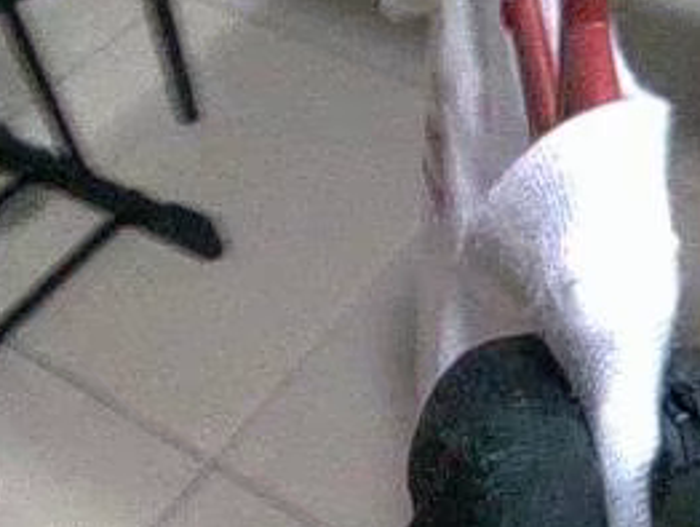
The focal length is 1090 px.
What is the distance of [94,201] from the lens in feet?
4.123

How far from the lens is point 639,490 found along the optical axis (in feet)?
0.234

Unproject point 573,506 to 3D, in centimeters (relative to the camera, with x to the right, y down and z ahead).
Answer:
(1.4, 1.5, 6.6)

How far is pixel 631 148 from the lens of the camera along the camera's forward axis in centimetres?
8.0

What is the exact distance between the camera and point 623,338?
75 millimetres

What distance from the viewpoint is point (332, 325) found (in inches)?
44.20

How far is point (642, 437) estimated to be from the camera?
0.073 meters

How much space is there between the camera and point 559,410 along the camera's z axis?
74 millimetres

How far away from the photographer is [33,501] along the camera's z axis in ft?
3.388

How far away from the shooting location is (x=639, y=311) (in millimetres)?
76
